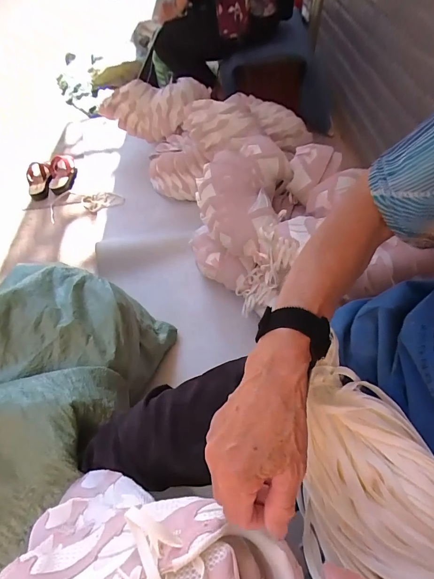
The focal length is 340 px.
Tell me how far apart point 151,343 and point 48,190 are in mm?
954

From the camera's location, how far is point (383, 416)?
300mm

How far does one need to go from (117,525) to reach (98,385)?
11.62 inches

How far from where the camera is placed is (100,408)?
21.55 inches

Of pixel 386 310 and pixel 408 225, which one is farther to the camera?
pixel 386 310

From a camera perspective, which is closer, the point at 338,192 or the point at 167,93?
the point at 338,192

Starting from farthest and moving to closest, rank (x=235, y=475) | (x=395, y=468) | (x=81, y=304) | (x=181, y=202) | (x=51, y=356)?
(x=181, y=202), (x=81, y=304), (x=51, y=356), (x=395, y=468), (x=235, y=475)

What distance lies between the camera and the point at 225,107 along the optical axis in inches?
42.02

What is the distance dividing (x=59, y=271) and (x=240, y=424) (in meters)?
0.583

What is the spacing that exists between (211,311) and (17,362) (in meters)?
0.464

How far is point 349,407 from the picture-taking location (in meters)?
0.304

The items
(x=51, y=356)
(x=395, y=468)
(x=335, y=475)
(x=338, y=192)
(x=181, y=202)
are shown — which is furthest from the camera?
(x=181, y=202)

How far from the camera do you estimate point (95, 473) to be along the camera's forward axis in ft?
1.510

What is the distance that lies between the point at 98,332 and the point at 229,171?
47.4 centimetres

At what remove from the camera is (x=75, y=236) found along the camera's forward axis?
121.9cm

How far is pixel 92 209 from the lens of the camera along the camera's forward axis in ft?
4.229

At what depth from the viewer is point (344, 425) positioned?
0.307 metres

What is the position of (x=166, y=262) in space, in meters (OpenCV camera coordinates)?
(-0.164, -0.090, 1.105)

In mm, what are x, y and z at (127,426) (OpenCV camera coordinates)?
(-105, 160, 397)

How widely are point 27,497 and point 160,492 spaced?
212mm

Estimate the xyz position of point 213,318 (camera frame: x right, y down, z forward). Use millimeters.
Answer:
(-8, 77, 884)

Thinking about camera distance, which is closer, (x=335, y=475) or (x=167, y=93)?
(x=335, y=475)

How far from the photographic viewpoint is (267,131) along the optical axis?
1.157 meters
